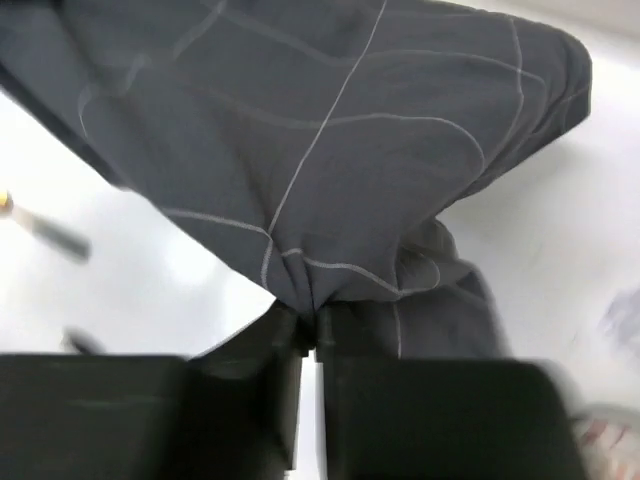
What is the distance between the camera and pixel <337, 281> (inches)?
Maybe 5.0 inches.

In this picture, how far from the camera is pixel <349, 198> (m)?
0.161 metres or so.

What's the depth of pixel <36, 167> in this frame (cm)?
That's 50.1 centimetres.

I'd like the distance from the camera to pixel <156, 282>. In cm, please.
The depth is 43.7 centimetres.

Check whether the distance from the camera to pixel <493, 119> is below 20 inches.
Yes

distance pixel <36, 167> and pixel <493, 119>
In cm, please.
55.5 centimetres

